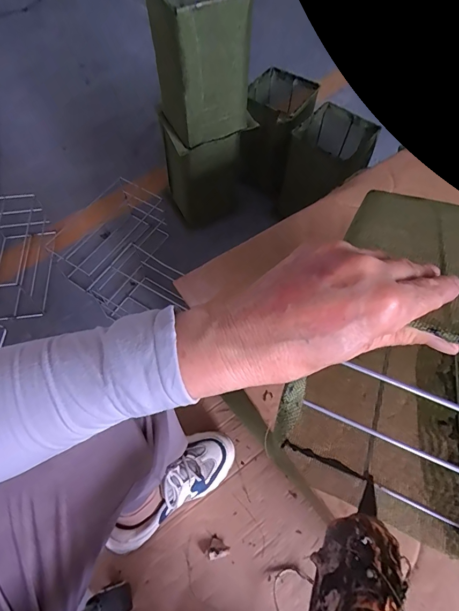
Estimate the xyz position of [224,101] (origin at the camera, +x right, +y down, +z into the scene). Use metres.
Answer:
(-0.009, -0.402, 0.701)

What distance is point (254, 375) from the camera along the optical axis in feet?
0.656

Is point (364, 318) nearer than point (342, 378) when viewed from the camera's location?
Yes

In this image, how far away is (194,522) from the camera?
0.654 metres

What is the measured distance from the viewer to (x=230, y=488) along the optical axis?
2.239 feet

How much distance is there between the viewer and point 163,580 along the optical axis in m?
0.617

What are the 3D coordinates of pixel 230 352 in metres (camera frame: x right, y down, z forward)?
(0.001, 0.025, 0.198)

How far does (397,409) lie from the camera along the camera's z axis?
41.5 centimetres

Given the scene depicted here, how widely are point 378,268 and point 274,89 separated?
0.898 metres

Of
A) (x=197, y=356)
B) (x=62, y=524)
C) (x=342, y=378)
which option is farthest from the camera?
(x=342, y=378)

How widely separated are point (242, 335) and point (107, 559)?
2.039ft

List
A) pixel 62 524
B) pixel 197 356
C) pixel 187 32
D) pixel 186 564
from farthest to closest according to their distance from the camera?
1. pixel 186 564
2. pixel 187 32
3. pixel 62 524
4. pixel 197 356

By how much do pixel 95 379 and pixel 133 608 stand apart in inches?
23.23

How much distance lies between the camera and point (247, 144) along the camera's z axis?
0.853 meters

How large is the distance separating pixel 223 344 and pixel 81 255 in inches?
32.49

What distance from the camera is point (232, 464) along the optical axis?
0.684 metres

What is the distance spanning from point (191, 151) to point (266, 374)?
661mm

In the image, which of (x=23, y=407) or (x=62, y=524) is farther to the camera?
(x=62, y=524)

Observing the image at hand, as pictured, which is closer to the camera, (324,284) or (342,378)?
(324,284)

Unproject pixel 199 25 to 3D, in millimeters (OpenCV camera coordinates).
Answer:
(-46, -437, 549)

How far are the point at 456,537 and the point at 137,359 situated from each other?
0.243 metres

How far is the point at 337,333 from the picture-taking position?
0.184 m

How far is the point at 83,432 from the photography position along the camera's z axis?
0.744 ft
